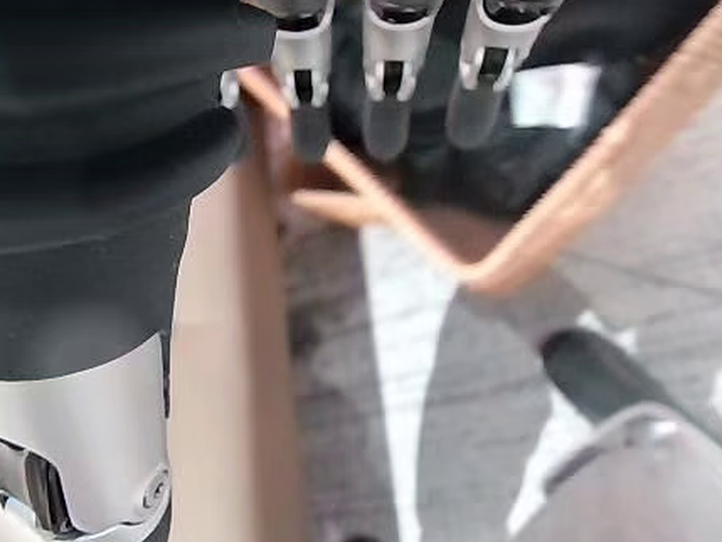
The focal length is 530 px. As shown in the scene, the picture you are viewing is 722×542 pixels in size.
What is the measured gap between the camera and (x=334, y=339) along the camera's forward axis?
670mm

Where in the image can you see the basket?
(704, 44)

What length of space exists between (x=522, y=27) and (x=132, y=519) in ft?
0.462

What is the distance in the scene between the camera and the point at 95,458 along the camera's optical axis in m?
0.071

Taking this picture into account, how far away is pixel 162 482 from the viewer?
0.276 feet

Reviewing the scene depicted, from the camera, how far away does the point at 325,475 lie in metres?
0.639

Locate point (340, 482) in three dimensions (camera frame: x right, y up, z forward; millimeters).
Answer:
(-25, -254, 632)

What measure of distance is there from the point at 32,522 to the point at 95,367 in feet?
0.090

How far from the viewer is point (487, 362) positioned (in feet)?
1.966

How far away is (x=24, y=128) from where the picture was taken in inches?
1.89

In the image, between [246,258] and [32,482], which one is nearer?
[32,482]

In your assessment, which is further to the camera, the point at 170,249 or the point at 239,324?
the point at 239,324

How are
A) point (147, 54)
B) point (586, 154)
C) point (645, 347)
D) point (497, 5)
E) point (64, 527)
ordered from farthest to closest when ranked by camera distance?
point (645, 347) → point (586, 154) → point (497, 5) → point (64, 527) → point (147, 54)

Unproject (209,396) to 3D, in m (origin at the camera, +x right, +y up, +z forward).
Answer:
(-0.130, -0.107, 0.440)

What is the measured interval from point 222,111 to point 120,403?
0.042 m

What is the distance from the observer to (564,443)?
1.821 feet

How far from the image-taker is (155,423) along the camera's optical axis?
0.259ft

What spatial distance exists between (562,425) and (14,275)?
0.579 metres
